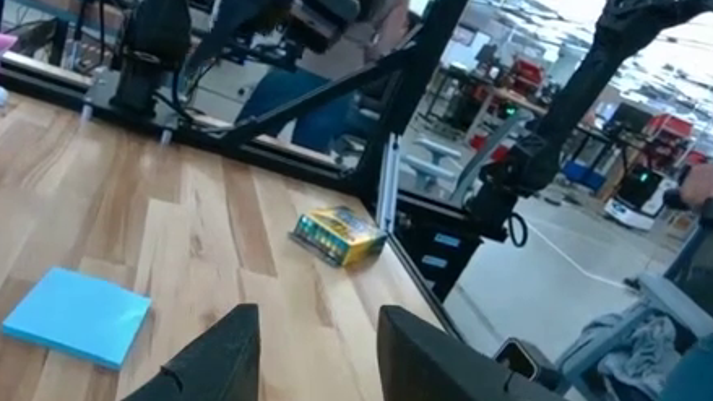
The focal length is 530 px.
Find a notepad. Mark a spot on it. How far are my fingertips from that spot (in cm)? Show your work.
Where the fingertips would meet: pixel (328, 332), depth ≈ 11.0 cm
Notepad: pixel (78, 315), depth ≈ 35.8 cm
Ahead = object depth − fingertip depth = 35.8 − 11.0 = 24.8 cm
Right of the fingertips ≈ -14.7 cm
Down from the fingertips ≈ 3.2 cm
Straight-line distance = √(ahead² + right² + down²) = √(24.8² + (-14.7)² + 3.2²) = 29.0 cm
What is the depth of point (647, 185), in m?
4.15
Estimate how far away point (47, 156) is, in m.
0.56
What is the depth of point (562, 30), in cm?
403.0
